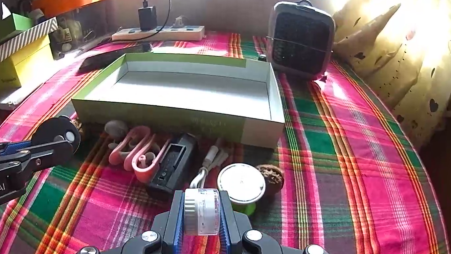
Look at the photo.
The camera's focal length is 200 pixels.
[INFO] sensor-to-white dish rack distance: no white dish rack in view
[INFO] pixel of the walnut: x=270, y=176
